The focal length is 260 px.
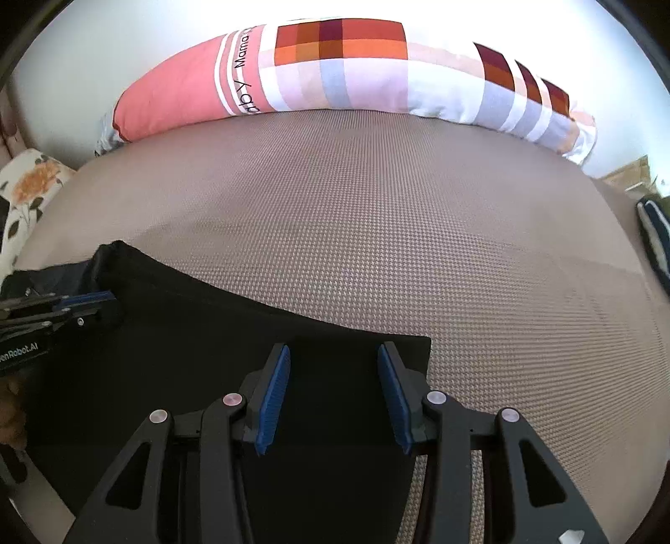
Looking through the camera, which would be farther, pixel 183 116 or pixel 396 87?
pixel 183 116

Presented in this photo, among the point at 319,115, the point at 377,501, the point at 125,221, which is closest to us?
the point at 377,501

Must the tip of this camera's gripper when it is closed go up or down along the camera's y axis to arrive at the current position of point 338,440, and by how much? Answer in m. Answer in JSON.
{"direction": "down", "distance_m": 0.039}

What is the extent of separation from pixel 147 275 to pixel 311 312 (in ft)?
0.424

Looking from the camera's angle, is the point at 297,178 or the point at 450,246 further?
the point at 297,178

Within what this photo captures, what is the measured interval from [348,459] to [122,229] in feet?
0.981

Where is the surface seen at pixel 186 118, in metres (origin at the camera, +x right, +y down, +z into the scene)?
(-0.251, -0.285, 0.324)

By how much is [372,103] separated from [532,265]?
0.941ft

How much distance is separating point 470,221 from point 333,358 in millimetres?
157

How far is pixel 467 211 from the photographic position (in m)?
0.197

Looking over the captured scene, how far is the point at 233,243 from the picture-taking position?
18.6 cm

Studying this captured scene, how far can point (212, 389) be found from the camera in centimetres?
12.1

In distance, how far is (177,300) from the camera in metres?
0.146

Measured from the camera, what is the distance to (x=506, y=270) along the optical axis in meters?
0.163

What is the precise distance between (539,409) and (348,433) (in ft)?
0.399

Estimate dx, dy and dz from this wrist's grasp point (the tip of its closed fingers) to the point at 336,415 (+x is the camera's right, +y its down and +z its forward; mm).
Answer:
(1, 28, -14)

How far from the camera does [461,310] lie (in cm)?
14.9

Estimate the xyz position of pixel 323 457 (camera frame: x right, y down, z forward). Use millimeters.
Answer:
(-4, 83, 105)

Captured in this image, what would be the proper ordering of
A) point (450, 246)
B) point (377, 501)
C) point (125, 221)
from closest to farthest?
1. point (377, 501)
2. point (450, 246)
3. point (125, 221)

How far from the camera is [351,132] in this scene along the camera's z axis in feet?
0.901

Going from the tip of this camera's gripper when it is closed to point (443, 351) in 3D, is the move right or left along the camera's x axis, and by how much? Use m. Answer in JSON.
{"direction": "right", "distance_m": 0.063}

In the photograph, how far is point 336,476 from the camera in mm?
99

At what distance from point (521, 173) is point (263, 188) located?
0.301 meters

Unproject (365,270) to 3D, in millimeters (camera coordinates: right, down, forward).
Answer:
(21, -9, 168)

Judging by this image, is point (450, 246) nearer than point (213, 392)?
No

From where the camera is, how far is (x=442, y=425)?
6.3 centimetres

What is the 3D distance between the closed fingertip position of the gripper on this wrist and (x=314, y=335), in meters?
0.015
